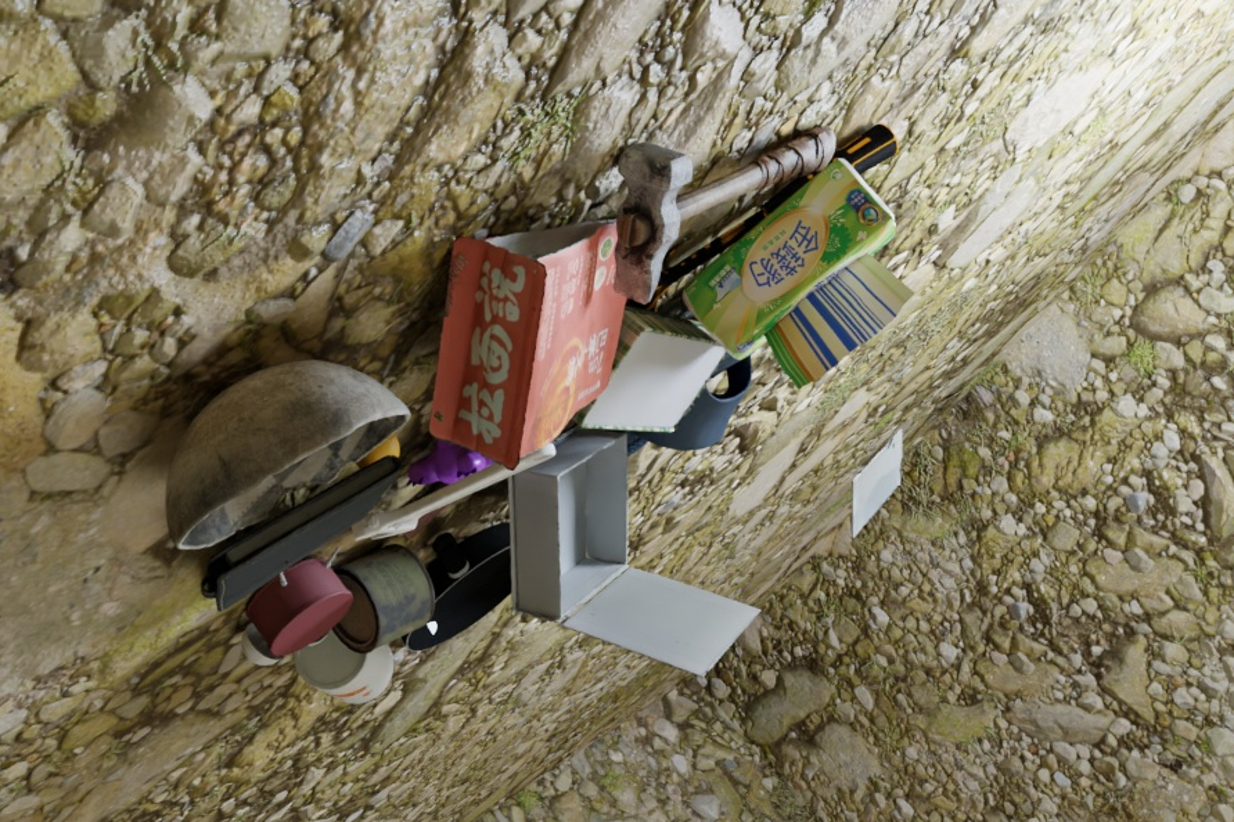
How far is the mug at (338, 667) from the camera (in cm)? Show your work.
Edge pixels: (293, 657), (391, 679)
Actual size across the view ≈ 10.8 cm
Apparent size = √((391 - 293)² + (679 - 657)²) = 100 px
Focal length ≈ 1270 px
Depth = focal length · actual size / apparent size = 1270 · 10.8 / 100 = 137.2 cm
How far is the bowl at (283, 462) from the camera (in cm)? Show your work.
Edge pixels: (167, 532), (404, 404)
Actual size across the view ≈ 18.2 cm
Apparent size = √((404 - 167)² + (532 - 404)²) = 269 px
Depth = focal length · actual size / apparent size = 1270 · 18.2 / 269 = 85.9 cm
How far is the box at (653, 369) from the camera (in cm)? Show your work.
Edge pixels: (679, 318), (632, 432)
Actual size across the view ≈ 11.8 cm
Apparent size = √((679 - 632)² + (432 - 318)²) = 123 px
Depth = focal length · actual size / apparent size = 1270 · 11.8 / 123 = 121.8 cm
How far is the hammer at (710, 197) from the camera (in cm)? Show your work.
Edge pixels: (626, 295), (834, 132)
Actual size across the view ≈ 22.5 cm
Apparent size = √((834 - 626)² + (295 - 132)²) = 264 px
Depth = focal length · actual size / apparent size = 1270 · 22.5 / 264 = 108.2 cm
